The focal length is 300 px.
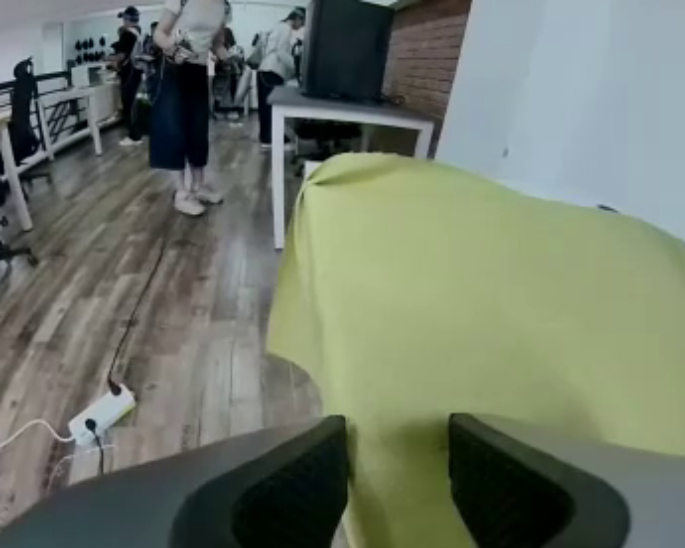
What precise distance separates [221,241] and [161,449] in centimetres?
119.4

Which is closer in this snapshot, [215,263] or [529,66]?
[529,66]

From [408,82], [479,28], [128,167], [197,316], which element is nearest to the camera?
[479,28]

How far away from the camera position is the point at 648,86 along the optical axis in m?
0.43

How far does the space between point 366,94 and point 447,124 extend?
1.974 ft

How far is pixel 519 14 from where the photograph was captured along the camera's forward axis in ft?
1.99

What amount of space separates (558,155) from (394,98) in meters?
1.14

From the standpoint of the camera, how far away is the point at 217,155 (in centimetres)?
322.6

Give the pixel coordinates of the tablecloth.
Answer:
[564, 318]

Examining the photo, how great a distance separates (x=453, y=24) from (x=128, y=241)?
218.8 cm

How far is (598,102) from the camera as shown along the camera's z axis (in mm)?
586

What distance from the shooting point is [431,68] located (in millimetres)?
1499

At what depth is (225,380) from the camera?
3.283 ft

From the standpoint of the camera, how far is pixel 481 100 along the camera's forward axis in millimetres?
843

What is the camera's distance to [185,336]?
114.1 cm

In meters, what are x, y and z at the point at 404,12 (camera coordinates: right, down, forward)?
(0.370, -1.917, 1.746)

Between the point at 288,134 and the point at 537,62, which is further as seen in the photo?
the point at 288,134

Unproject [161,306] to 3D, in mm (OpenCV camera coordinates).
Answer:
(-795, 142, 1260)
